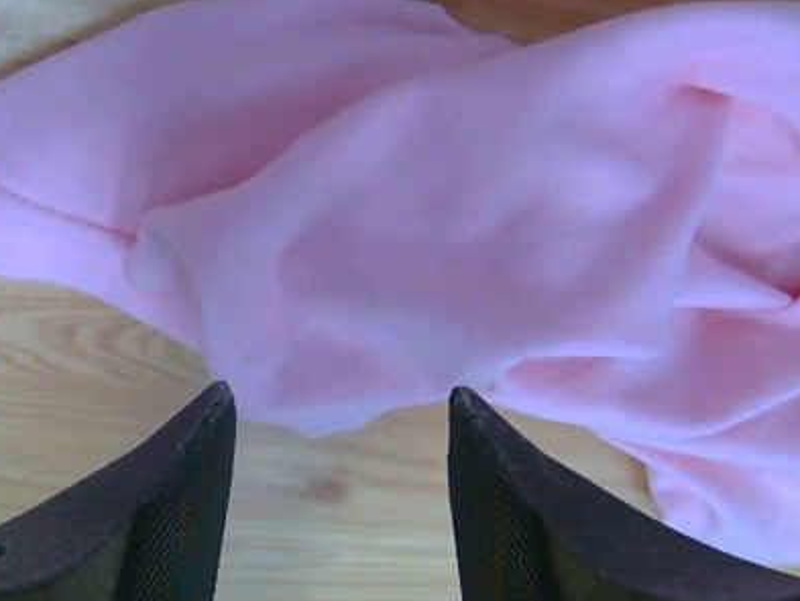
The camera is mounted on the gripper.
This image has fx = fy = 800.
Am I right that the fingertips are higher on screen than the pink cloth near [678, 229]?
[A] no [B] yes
A
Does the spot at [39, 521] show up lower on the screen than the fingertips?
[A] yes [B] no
A
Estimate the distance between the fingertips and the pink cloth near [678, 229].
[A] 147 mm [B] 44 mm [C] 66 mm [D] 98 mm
D
